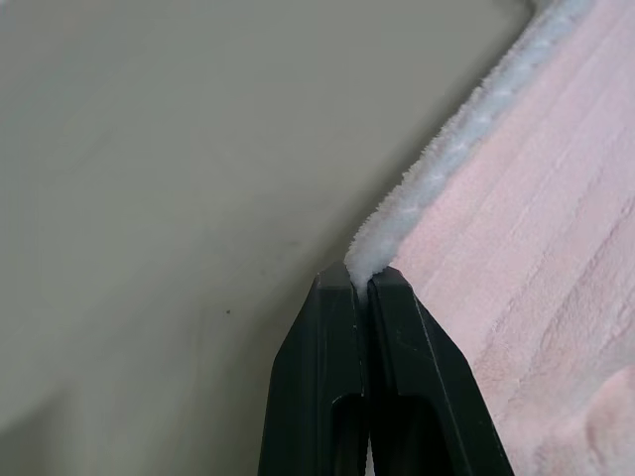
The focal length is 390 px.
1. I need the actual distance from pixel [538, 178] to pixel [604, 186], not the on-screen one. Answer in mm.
About 21 mm, straight-line.
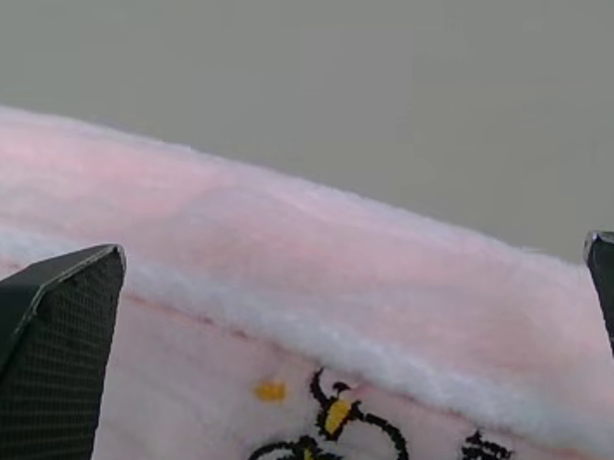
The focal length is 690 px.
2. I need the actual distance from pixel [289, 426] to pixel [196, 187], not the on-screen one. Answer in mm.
About 83 mm, straight-line.
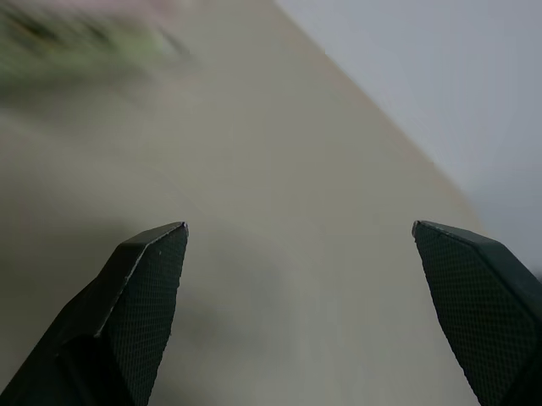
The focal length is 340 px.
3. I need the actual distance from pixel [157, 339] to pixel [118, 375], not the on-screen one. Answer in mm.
About 16 mm, straight-line.
